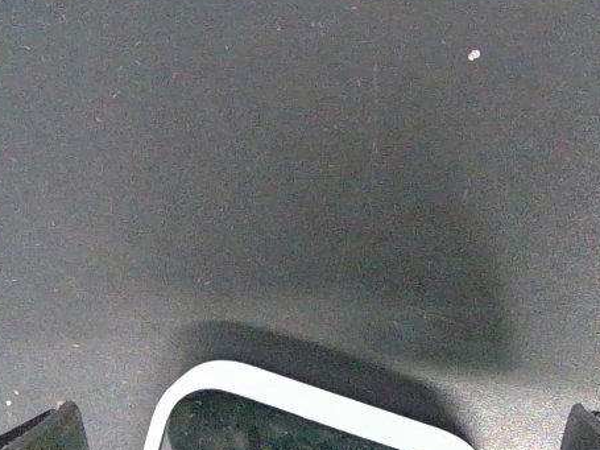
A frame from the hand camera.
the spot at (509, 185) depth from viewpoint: 0.107 meters
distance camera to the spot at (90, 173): 0.120 meters
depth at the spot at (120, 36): 0.116 meters
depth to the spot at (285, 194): 0.114 meters
